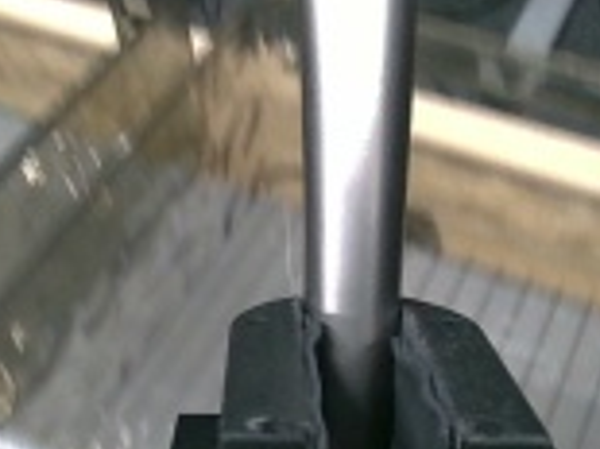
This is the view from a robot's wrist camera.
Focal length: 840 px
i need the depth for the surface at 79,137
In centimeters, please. 23.2 cm.
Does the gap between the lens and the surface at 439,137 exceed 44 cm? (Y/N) N
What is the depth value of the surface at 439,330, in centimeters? It's 8.8 cm away.
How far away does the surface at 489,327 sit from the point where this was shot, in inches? 10.5 in from the camera.
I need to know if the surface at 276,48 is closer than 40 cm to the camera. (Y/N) Y
